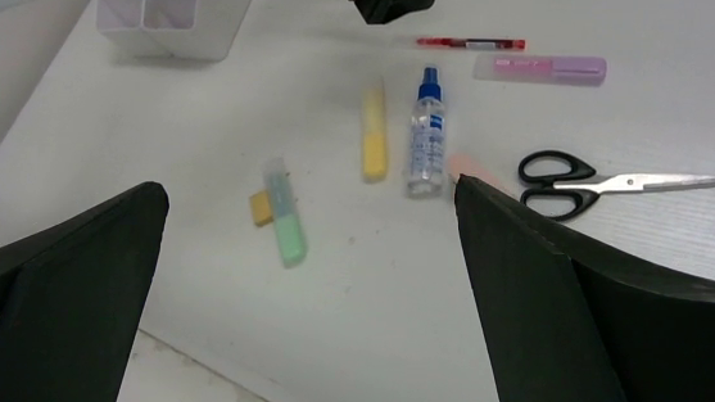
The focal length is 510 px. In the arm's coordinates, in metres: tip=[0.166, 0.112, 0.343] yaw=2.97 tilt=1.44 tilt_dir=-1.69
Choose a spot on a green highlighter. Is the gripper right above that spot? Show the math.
Green highlighter: at (292, 243)
Going straight down, the gripper lands at: (481, 347)
Gap right in the image ≈ -0.163 m
Gap up in the image ≈ 0.106 m
Image right, in the arm's axes = (cos(yaw), sin(yaw)) = (cos(2.97), sin(2.97)) = (-0.985, 0.171)
Image up, in the arm's axes = (-sin(yaw), cos(yaw)) = (-0.171, -0.985)
Move = gap right * image right + gap up * image up = -0.163 * (-0.985, 0.171) + 0.106 * (-0.171, -0.985) = (0.142, -0.132) m
New position = tip + move = (0.166, 0.112) + (0.142, -0.132) = (0.308, -0.020) m
Length of the move = sqrt(0.142^2 + (-0.132)^2) = 0.194 m
Lined up (within 0.02 m)? 0.194 >= 0.02, so no
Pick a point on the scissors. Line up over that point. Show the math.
Scissors: at (579, 185)
Going straight down, the gripper lands at: (481, 347)
Gap right in the image ≈ 0.102 m
Gap up in the image ≈ 0.118 m
Image right, in the arm's axes = (cos(yaw), sin(yaw)) = (cos(2.97), sin(2.97)) = (-0.985, 0.171)
Image up, in the arm's axes = (-sin(yaw), cos(yaw)) = (-0.171, -0.985)
Move = gap right * image right + gap up * image up = 0.102 * (-0.985, 0.171) + 0.118 * (-0.171, -0.985) = (-0.121, -0.099) m
New position = tip + move = (0.166, 0.112) + (-0.121, -0.099) = (0.045, 0.013) m
Length of the move = sqrt((-0.121)^2 + (-0.099)^2) = 0.156 m
Lined up already (within 0.02 m)? 0.156 >= 0.02, so no
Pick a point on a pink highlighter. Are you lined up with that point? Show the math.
Pink highlighter: at (497, 67)
Going straight down, the gripper lands at: (481, 347)
Gap right in the image ≈ 0.060 m
Gap up in the image ≈ 0.252 m
Image right, in the arm's axes = (cos(yaw), sin(yaw)) = (cos(2.97), sin(2.97)) = (-0.985, 0.171)
Image up, in the arm's axes = (-sin(yaw), cos(yaw)) = (-0.171, -0.985)
Move = gap right * image right + gap up * image up = 0.060 * (-0.985, 0.171) + 0.252 * (-0.171, -0.985) = (-0.102, -0.238) m
New position = tip + move = (0.166, 0.112) + (-0.102, -0.238) = (0.064, -0.126) m
Length of the move = sqrt((-0.102)^2 + (-0.238)^2) = 0.259 m
Lined up (within 0.02 m)? 0.259 >= 0.02, so no
